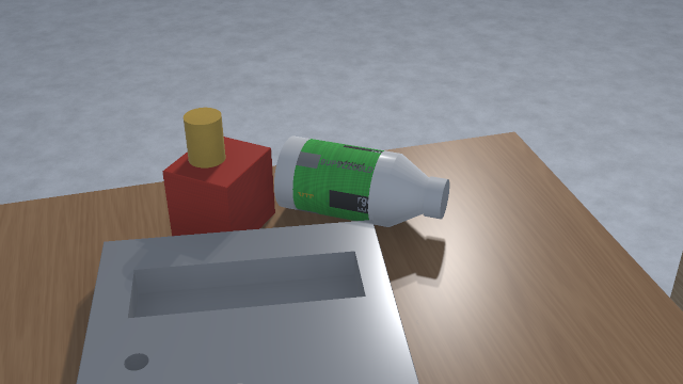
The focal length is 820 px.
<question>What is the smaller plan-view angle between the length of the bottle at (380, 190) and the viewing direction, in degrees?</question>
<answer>70°</answer>
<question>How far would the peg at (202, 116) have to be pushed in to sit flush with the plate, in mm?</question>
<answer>35 mm</answer>
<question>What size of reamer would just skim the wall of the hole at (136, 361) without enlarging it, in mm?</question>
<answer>14 mm</answer>
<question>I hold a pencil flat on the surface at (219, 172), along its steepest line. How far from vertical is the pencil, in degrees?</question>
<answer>90°</answer>
